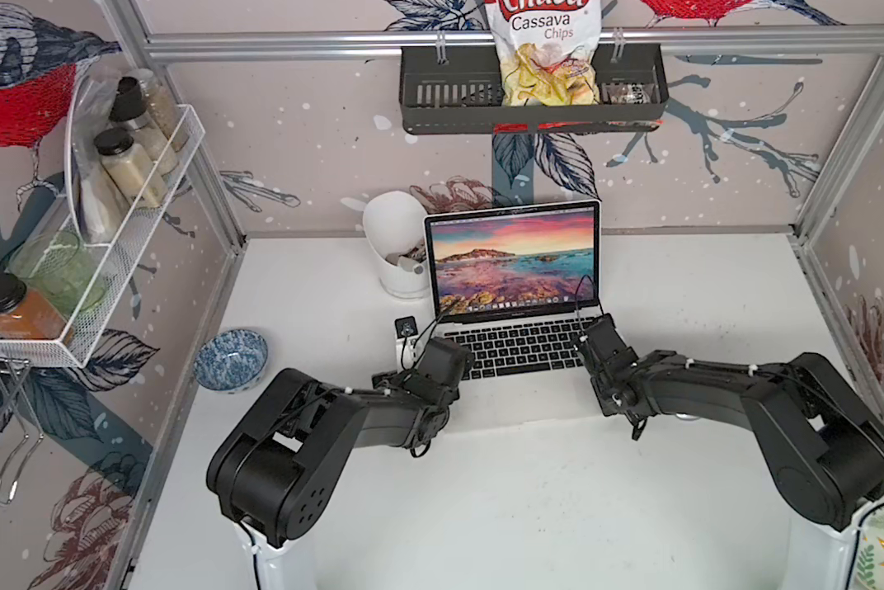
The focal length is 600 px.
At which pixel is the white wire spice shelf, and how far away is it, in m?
(128, 143), 0.763 m
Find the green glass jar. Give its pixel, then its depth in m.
(74, 280), 0.678 m
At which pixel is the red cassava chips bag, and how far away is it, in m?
(547, 20), 0.840 m
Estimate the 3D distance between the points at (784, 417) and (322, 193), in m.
0.958
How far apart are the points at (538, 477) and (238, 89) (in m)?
0.819
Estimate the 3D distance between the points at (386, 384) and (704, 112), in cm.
74.9
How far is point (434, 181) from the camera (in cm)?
119.4
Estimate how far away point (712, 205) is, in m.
1.253
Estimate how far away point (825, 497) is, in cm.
49.9
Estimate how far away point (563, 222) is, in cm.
103.3
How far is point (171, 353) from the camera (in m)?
1.102
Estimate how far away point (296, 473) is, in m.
0.504
